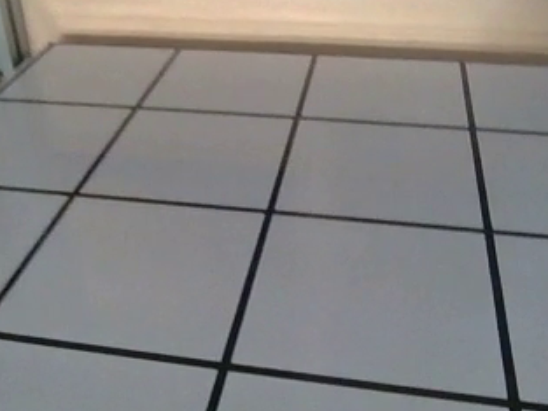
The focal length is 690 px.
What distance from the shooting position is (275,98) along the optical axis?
1.427 ft

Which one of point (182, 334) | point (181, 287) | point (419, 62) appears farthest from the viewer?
point (419, 62)

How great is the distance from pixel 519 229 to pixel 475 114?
0.383 ft

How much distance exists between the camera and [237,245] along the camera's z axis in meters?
0.309

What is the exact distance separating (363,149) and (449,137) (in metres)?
0.051

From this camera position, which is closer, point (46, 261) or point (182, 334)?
point (182, 334)

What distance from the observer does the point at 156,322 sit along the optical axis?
0.267 metres

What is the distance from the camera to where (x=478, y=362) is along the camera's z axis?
251 millimetres

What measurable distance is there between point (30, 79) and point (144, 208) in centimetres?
19.0

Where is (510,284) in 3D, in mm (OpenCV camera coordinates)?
(96, 32, 287)

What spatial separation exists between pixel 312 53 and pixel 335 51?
0.055 feet

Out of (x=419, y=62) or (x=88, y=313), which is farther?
(x=419, y=62)

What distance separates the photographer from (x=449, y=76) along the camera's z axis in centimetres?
46.3

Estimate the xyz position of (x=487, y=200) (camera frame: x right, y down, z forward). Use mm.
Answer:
(103, -2, 340)

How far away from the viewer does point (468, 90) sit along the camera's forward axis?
445mm

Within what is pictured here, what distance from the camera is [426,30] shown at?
19.61 inches

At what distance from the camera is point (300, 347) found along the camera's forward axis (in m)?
0.257

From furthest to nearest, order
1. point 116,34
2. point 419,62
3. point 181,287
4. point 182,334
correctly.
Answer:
point 116,34
point 419,62
point 181,287
point 182,334

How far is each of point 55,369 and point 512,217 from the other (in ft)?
0.700

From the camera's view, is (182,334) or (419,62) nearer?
(182,334)

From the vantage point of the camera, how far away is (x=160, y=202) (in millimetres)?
339

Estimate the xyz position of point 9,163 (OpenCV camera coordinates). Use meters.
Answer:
(-0.145, -0.023, 0.372)

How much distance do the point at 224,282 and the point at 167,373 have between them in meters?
0.054
